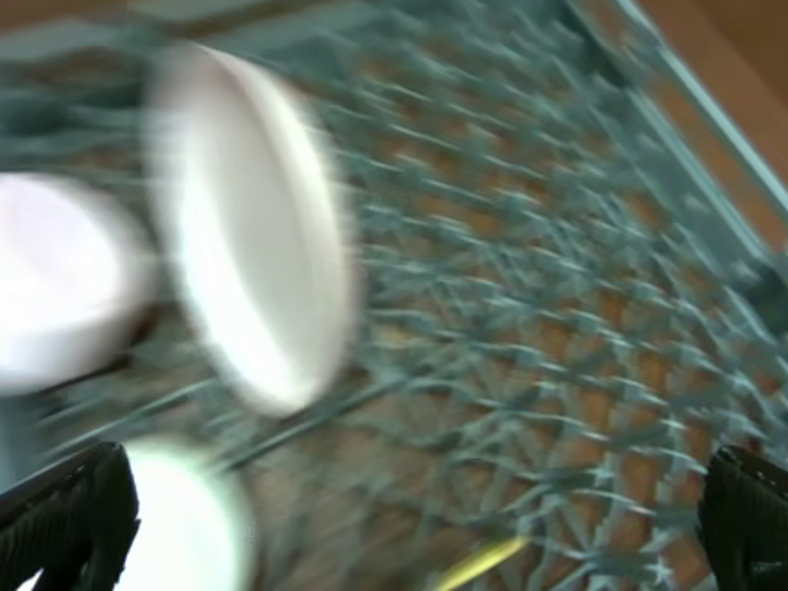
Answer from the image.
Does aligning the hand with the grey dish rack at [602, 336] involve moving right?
Yes.
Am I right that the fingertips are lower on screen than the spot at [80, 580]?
No.
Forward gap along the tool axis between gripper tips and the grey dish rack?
29.4 centimeters.
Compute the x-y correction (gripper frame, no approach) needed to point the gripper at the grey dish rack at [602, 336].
Right 13.1 centimeters and down 15.8 centimeters.
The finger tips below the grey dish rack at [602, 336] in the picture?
Yes.
